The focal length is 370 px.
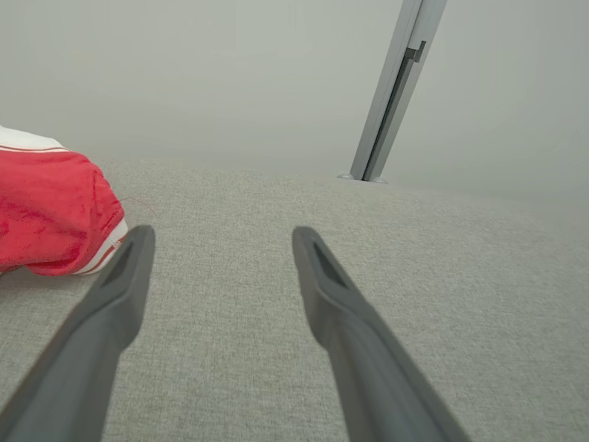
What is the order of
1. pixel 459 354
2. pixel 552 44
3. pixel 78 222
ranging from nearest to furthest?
pixel 78 222 → pixel 459 354 → pixel 552 44

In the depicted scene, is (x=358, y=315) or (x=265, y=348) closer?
(x=358, y=315)

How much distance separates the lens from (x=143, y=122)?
26.67 inches

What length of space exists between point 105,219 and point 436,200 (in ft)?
1.194

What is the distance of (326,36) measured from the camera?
628 millimetres

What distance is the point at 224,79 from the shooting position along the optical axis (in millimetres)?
650

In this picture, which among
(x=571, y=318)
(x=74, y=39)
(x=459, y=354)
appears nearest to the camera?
(x=459, y=354)

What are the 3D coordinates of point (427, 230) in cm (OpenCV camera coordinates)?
(12.5, 0.9, 36.9)

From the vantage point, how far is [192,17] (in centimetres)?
59.0

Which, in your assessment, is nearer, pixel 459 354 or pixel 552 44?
pixel 459 354

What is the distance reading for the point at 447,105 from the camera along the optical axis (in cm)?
71.5

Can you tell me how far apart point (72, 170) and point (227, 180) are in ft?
0.640

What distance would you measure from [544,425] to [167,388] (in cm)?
20.6

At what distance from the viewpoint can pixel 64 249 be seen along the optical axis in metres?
0.201

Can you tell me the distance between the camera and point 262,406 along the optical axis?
18.8cm

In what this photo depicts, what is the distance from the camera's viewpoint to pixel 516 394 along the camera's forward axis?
0.754ft

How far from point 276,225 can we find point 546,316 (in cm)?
21.2

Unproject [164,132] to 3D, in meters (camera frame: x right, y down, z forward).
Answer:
(-0.258, -0.176, 0.693)

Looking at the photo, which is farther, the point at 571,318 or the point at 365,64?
the point at 365,64

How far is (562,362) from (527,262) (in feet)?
0.378

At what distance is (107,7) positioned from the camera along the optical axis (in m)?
0.566

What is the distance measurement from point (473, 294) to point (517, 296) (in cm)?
3.8

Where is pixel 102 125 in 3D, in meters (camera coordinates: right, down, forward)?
(-0.383, -0.192, 0.673)
